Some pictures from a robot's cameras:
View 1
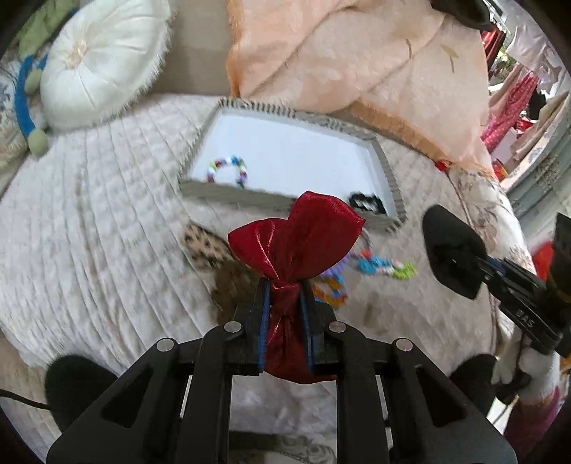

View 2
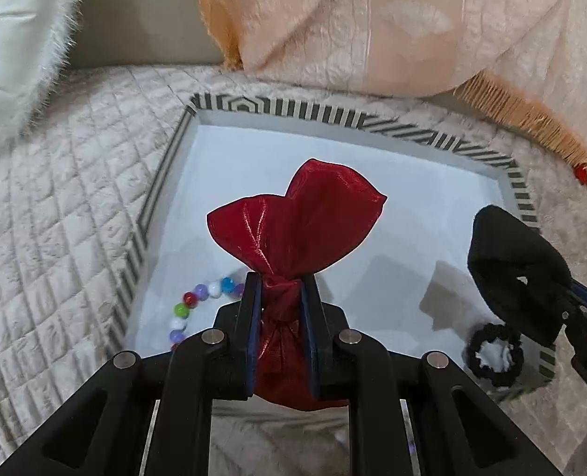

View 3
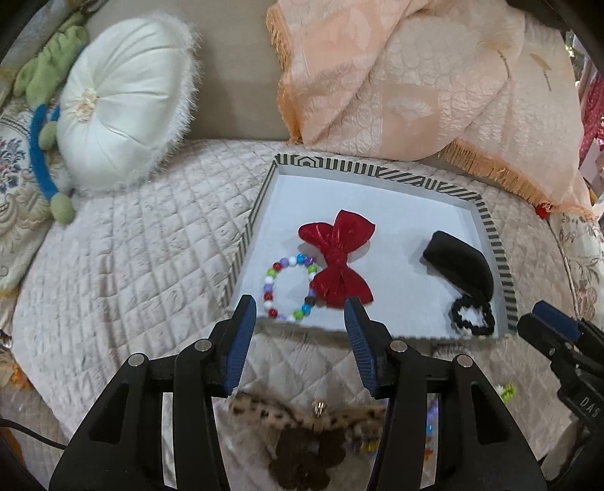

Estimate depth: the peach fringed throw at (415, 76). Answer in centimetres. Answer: 26.1 centimetres
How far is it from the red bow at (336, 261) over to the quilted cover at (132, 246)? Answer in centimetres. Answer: 27.6 centimetres
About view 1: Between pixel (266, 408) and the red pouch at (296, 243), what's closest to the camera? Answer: The red pouch at (296, 243)
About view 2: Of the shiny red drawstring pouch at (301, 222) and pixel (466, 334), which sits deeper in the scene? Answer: Pixel (466, 334)
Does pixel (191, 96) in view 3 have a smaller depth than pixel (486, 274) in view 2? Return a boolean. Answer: False
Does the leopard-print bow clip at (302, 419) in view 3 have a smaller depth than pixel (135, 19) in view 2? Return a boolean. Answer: True
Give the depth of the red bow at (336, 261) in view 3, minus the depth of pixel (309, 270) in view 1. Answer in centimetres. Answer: 11.8 centimetres
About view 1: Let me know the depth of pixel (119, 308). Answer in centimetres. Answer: 17.9 centimetres
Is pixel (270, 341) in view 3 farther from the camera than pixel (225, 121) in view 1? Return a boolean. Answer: False
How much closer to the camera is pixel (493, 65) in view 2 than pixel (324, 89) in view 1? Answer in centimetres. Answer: 19.0 centimetres
